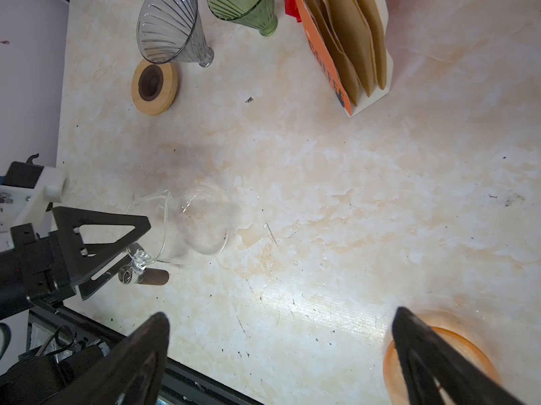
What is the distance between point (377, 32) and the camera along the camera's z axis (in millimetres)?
210

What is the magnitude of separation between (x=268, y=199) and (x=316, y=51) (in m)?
0.187

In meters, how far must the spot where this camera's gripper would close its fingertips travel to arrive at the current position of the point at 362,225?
0.211

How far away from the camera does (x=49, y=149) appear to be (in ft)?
1.998

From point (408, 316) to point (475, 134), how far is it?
0.793ft

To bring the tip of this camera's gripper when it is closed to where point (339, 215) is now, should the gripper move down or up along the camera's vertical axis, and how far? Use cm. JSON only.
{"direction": "up", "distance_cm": 3.2}

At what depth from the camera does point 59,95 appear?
0.607 m

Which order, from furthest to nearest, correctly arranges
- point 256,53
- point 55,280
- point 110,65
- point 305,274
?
point 110,65
point 256,53
point 305,274
point 55,280

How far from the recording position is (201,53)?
34.6 cm

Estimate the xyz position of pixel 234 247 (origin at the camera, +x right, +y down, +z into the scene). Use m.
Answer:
(-0.055, 0.064, 0.355)

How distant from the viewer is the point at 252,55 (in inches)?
13.44

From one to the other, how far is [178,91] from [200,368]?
1.447ft

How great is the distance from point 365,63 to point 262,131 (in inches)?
6.16

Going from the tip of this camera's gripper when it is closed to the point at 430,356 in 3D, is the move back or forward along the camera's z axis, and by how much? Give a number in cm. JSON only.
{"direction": "back", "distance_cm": 2.5}

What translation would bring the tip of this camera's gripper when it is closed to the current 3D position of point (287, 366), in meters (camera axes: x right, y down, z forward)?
(0.021, 0.162, 0.222)

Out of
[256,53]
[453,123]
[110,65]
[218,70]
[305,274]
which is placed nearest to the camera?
[453,123]

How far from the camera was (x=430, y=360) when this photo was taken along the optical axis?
0.238ft

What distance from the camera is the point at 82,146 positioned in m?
0.528

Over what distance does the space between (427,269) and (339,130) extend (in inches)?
7.20

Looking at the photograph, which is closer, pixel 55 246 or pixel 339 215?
pixel 55 246

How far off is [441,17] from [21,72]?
2.761 ft

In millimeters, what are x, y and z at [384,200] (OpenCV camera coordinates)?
(136, -3, 265)

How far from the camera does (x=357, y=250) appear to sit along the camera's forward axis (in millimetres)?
278

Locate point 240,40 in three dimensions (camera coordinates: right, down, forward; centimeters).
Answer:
(-4.6, -24.1, 35.1)

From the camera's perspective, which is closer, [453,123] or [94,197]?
[453,123]

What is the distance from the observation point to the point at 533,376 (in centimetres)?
21.1

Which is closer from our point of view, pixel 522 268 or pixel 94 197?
pixel 522 268
